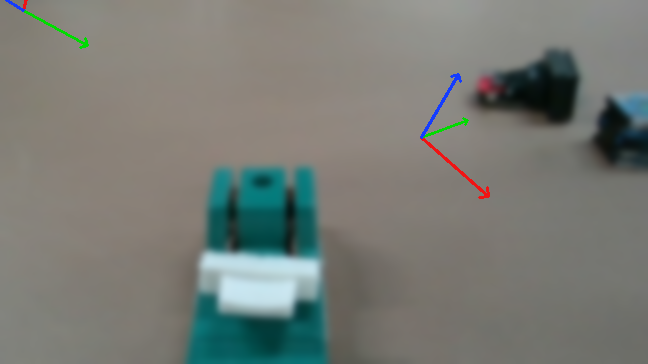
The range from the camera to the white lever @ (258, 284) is 0.151 metres.
